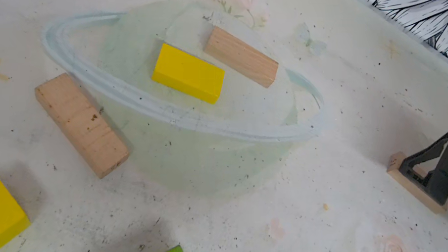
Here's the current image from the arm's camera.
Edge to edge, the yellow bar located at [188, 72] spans thirty-three millimetres.
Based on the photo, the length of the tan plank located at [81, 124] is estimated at seventy-seven millimetres.
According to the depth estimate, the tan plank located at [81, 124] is two hundred forty-one millimetres from the camera.
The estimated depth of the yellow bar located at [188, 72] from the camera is two hundred ninety-six millimetres.
